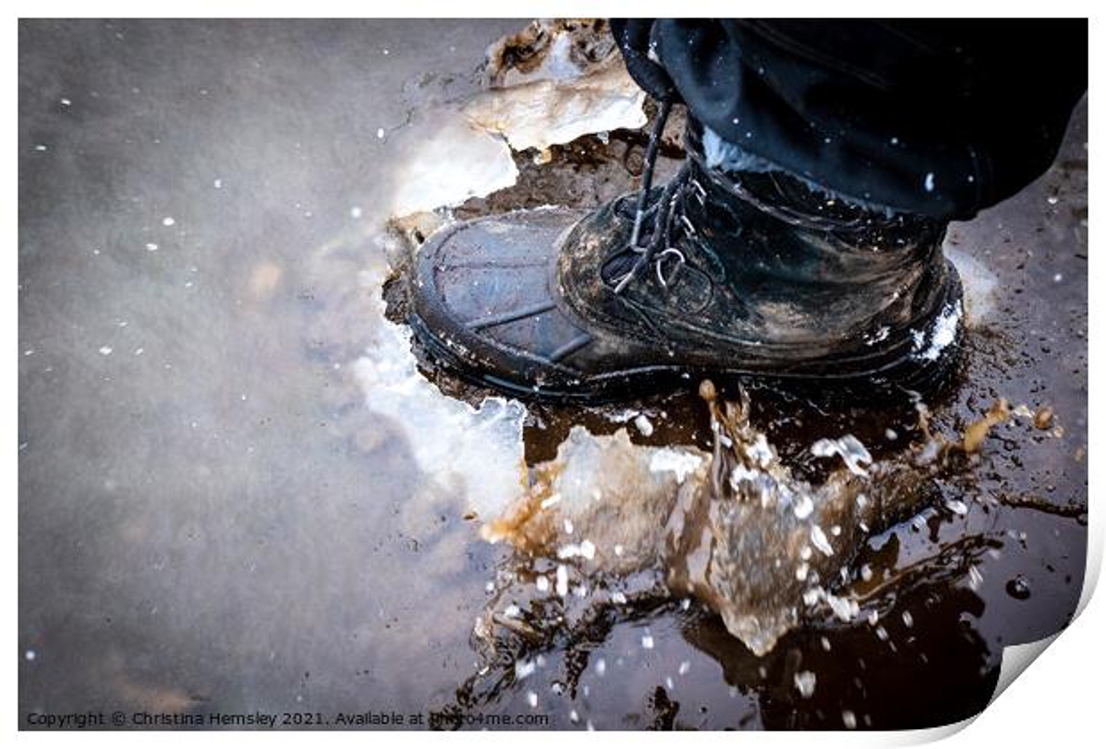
(1) How much does the boot sole measure along its longest side?
A. 63.7cm
B. 132.8cm
C. 30.6cm
D. 14.7cm
Solution: C. 30.6cm
(2) Give your best guess for how wide the boot at column 693, row 293 is.
A. 4.9cm
B. 14.4cm
C. 8.4cm
D. 24.8cm
Solution: B. 14.4cm
(3) The boot at column 693, row 293, length end to end?
A. 67.8cm
B. 101.0cm
C. 30.6cm
D. 45.5cm
Solution: C. 30.6cm
(4) which is deeper the dark trouser leg or the boot sole
A. the boot sole
B. the dark trouser leg
Solution: A. the boot sole
(5) Find the distance between the boot sole at column 680, row 375 and the boot at column 693, row 293.
A. 6.9cm
B. 4.2cm
Solution: A. 6.9cm
